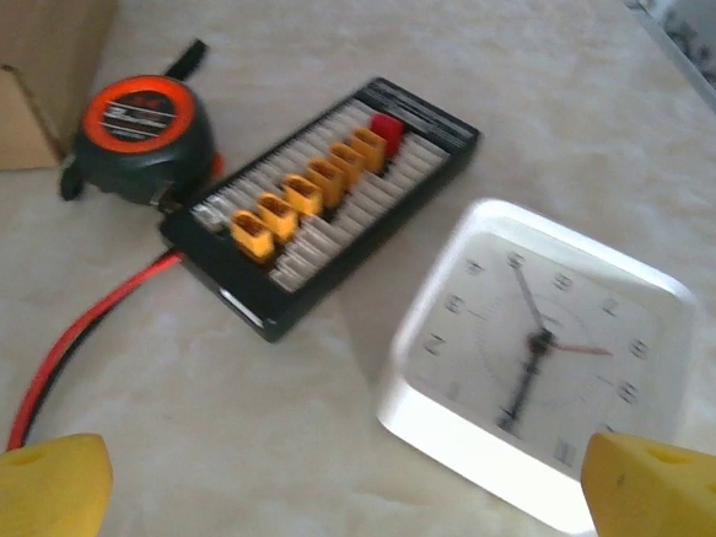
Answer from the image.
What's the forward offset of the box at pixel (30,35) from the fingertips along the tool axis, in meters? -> Something like 0.166 m.
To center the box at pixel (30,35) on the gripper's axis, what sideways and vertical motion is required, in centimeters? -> Move the gripper 13.8 cm left and 7.7 cm up.
